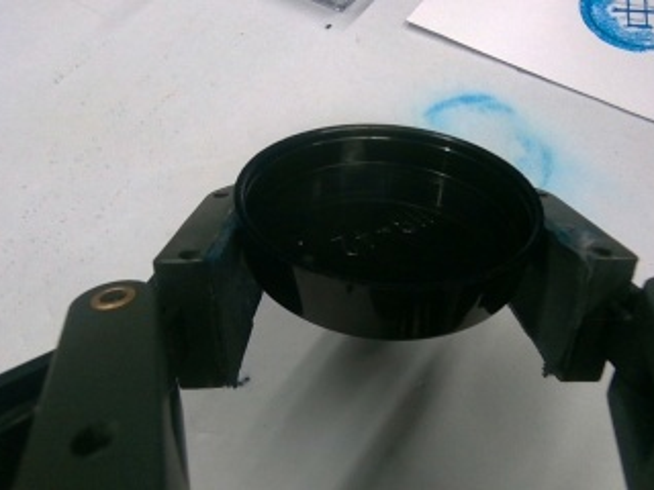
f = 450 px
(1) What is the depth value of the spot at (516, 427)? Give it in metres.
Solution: 0.111 m
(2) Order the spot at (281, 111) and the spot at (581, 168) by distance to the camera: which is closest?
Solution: the spot at (581, 168)
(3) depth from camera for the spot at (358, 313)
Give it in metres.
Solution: 0.063 m
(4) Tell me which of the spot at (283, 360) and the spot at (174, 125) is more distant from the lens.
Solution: the spot at (174, 125)
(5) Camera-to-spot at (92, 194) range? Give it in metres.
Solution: 0.159 m
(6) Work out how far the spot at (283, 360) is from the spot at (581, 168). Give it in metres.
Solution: 0.112 m
